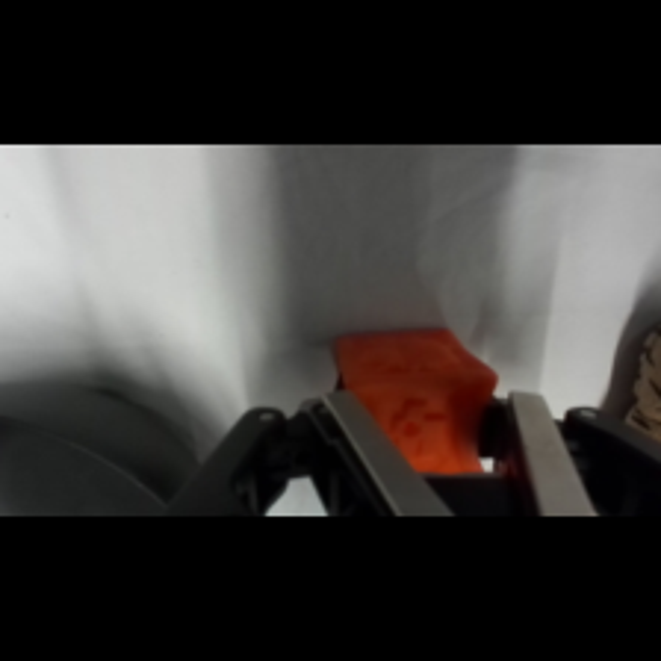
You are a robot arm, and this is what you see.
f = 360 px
is the red cube located at 414,390 more distant from the lens than the surface at 90,216
True or false?
False.
Find the depth of the surface at 346,352.
15.1 centimetres.
For this image, is the surface at 90,199 less than 10 centimetres away from the camera? True or false?
False.
Would you say the surface at 388,160 or the surface at 414,417 is farther from the camera?
The surface at 388,160.
Say the depth of the surface at 281,399.
18.1 centimetres.
